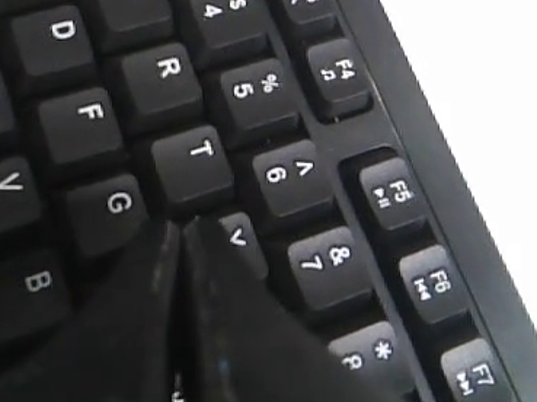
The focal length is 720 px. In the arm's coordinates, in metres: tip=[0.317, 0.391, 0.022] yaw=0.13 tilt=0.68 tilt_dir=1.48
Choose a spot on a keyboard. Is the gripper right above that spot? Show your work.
Keyboard: pixel (21, 24)
Where the gripper would land: (162, 311)
Gap right in the picture ~ -0.030 m
Gap up in the picture ~ 0.056 m
Picture right, in the arm's axes = (cos(yaw), sin(yaw)) = (cos(0.13), sin(0.13)) = (0.992, 0.130)
Picture up, in the arm's axes = (-sin(yaw), cos(yaw)) = (-0.130, 0.992)
Move = gap right * picture right + gap up * picture up = -0.030 * (0.992, 0.130) + 0.056 * (-0.130, 0.992) = (-0.037, 0.052) m
Target = tip + move = (0.317, 0.391) + (-0.037, 0.052) = (0.280, 0.443) m
Distance to move = sqrt((-0.037)**2 + 0.052**2) = 0.064 m
Lined up (within 0.02 m)? 0.064 >= 0.02, so no
